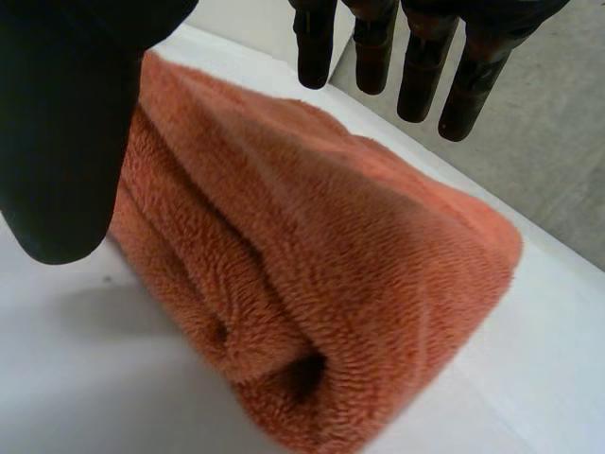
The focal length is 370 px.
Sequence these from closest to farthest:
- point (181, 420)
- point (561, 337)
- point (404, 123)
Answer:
1. point (181, 420)
2. point (561, 337)
3. point (404, 123)

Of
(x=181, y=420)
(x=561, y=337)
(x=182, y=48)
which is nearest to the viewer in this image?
(x=181, y=420)

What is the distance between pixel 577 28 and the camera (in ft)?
1.911

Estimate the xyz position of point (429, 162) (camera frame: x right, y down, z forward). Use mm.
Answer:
(224, -106, 638)

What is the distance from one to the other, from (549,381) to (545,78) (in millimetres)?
585

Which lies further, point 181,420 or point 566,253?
point 566,253

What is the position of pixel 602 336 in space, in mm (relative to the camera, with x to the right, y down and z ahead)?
(256, 95, 311)

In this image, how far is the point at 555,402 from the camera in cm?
19.7

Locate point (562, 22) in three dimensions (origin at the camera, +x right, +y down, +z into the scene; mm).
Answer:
(425, -325, 595)

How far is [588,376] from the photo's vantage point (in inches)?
9.37

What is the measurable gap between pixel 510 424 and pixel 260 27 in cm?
75.9

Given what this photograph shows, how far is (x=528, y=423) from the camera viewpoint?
0.173 metres

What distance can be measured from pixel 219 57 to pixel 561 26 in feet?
1.801

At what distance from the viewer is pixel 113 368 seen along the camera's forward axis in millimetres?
113

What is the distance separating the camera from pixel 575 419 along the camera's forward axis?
7.57 inches

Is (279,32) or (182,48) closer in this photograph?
(182,48)

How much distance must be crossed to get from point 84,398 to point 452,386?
0.149m

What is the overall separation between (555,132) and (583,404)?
1.767ft

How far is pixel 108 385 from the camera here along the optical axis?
10.9 cm

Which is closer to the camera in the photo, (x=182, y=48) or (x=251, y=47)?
(x=182, y=48)

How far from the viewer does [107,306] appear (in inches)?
5.09

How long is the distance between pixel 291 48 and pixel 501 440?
80.5cm

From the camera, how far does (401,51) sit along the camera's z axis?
0.791 m
